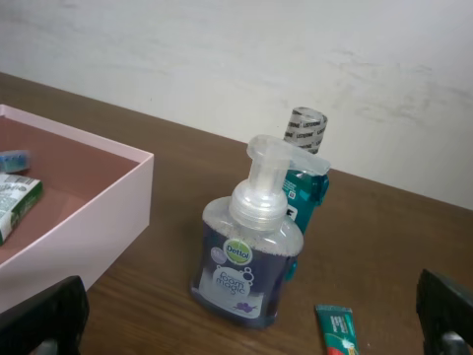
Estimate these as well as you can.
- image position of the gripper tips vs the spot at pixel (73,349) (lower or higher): Higher
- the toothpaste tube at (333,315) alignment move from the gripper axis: 3 in to the right, 7 in down
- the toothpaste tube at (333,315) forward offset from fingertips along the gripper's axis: 6 in
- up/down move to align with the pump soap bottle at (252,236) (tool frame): 3 in down
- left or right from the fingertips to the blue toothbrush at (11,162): Left
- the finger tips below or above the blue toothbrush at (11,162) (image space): Below
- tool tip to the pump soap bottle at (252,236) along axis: 5 in
